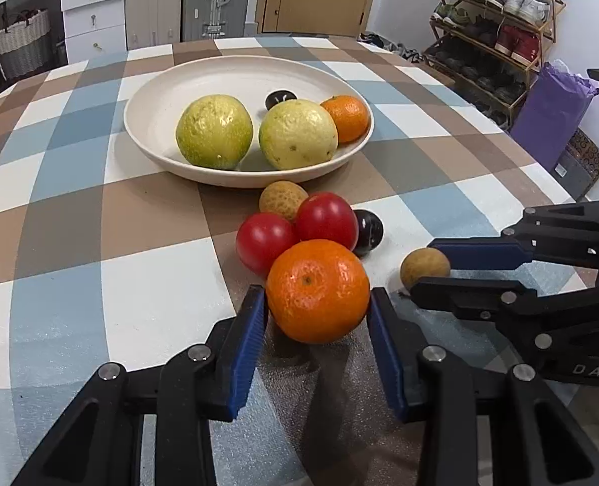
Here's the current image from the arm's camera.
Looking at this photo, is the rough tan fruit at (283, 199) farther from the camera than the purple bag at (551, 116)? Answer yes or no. no
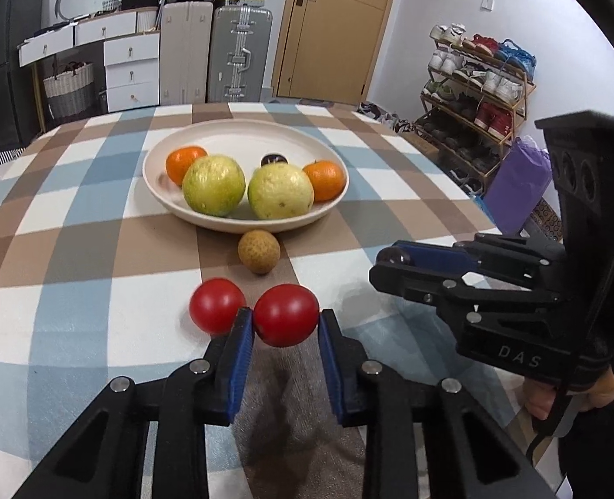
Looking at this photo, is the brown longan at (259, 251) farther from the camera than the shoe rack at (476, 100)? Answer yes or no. no
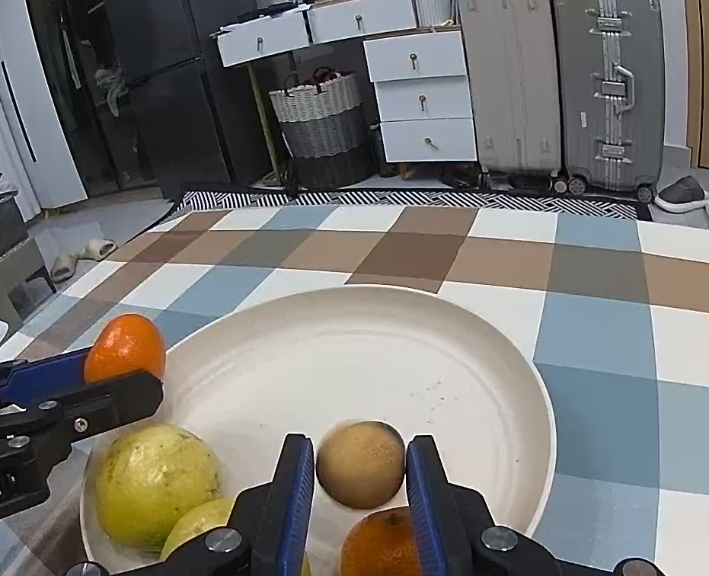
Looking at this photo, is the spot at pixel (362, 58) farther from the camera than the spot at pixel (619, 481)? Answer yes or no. yes
